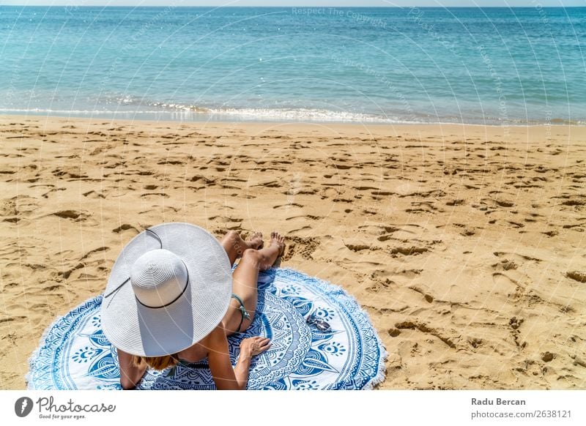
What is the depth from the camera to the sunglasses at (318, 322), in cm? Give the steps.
Edges: (306, 316), (331, 331)
Real span across the view ~ 21.9 cm
Span in pixels = sqrt((331 - 306)**2 + (331 - 316)**2) = 29 px
Focal length ~ 430 px
Distance from the camera = focal length * real span / span in pixels = 430 * 21.9 / 29 = 324.7 cm
